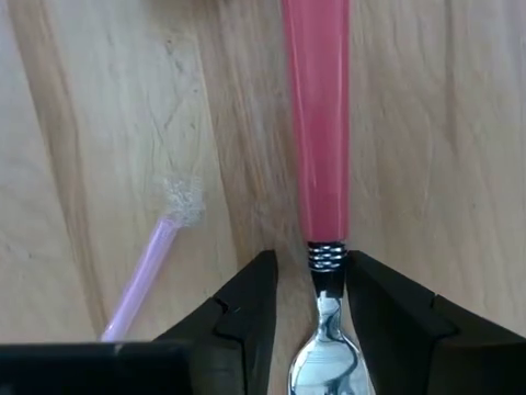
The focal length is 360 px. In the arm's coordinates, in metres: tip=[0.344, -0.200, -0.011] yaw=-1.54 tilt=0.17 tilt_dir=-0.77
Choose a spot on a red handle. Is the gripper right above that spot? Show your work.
Red handle: pixel (317, 121)
Where the gripper would land: (307, 263)
Offset right in the image ≈ -0.002 m
Offset up in the image ≈ 0.043 m
Image right, in the arm's axes = (cos(yaw), sin(yaw)) = (cos(-1.54), sin(-1.54)) = (0.031, -1.000)
Image up, in the arm's axes = (-sin(yaw), cos(yaw)) = (1.000, 0.031)
Move = offset right × image right + offset up × image up = -0.002 × (0.031, -1.000) + 0.043 × (1.000, 0.031) = (0.043, 0.003) m
Goal = tip + move = (0.344, -0.200) + (0.043, 0.003) = (0.387, -0.197) m
Distance to move = √(0.043² + 0.003²) = 0.043 m
Lined up (within 0.02 m)? 0.043 ≥ 0.02, so no
